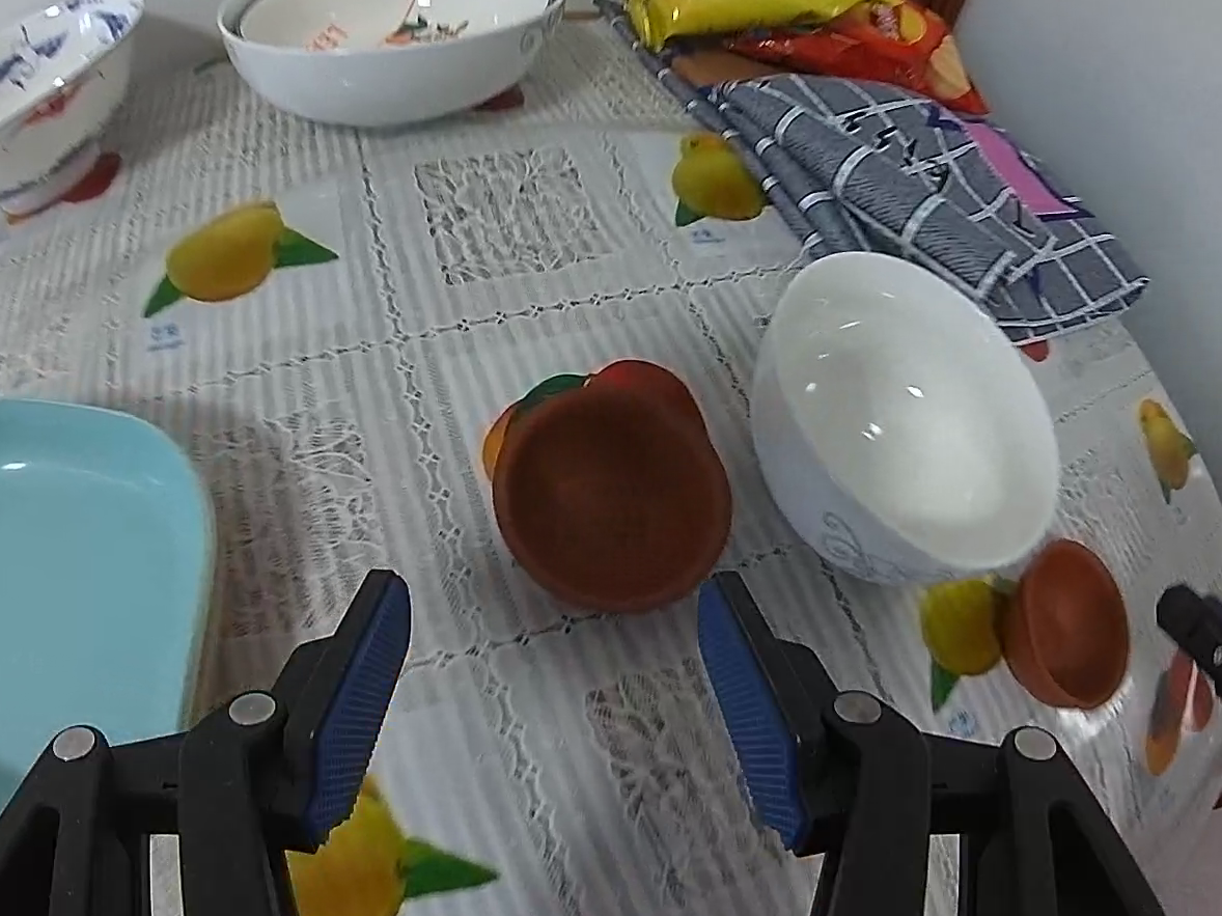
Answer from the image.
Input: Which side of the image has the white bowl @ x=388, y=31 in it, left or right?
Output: Left
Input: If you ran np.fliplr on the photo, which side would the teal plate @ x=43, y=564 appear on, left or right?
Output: Right
